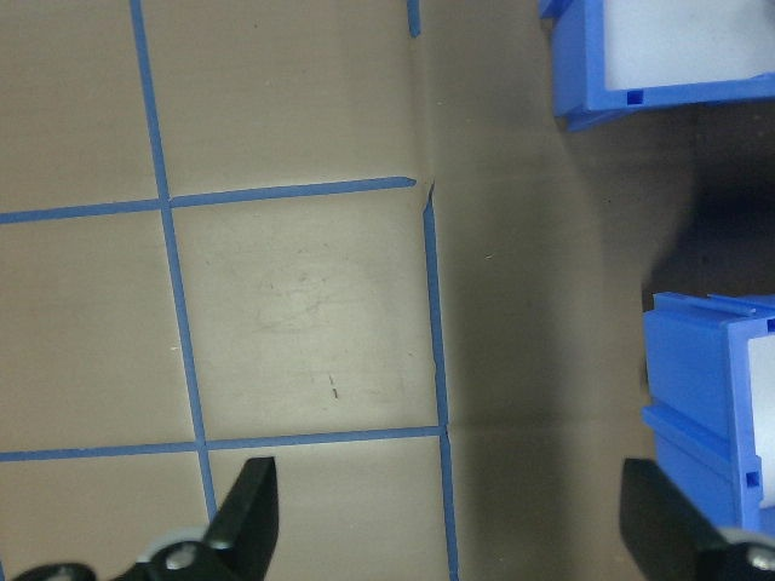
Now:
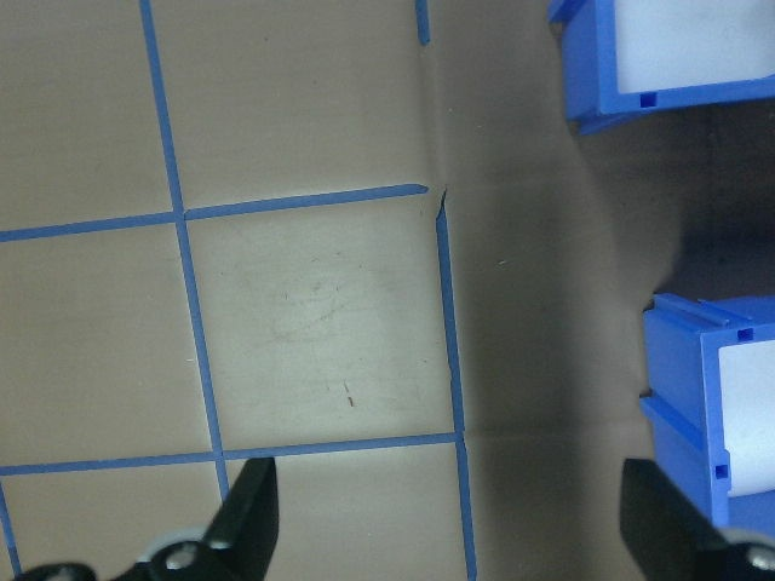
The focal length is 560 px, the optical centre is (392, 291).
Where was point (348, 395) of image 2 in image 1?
[332, 386]
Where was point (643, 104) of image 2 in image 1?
[630, 102]
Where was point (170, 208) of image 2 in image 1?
[155, 195]
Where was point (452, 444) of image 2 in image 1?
[436, 437]
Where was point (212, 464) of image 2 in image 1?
[195, 454]
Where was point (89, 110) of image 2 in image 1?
[74, 94]
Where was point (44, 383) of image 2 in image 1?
[24, 370]
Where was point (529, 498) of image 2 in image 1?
[511, 491]
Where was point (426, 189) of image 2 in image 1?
[414, 182]
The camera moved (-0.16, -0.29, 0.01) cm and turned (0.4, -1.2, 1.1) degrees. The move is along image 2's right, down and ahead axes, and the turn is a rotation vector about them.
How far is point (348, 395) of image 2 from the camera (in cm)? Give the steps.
In image 1: (332, 386)
Lens distortion: small
Corrected for the turn = (332, 386) rotated by (-0.4, 1.2, -1.1) degrees = (346, 391)
Parallax in y = 391 − 395 = -4 px, too small to triangulate
Depth ≈ 54.6 cm
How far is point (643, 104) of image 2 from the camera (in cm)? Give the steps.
In image 1: (630, 102)
Lens distortion: small
Corrected for the turn = (630, 102) rotated by (-0.4, 1.2, -1.1) degrees = (640, 100)
Parallax in y = 100 − 104 = -4 px, too small to triangulate
Depth ≈ 38.5 cm
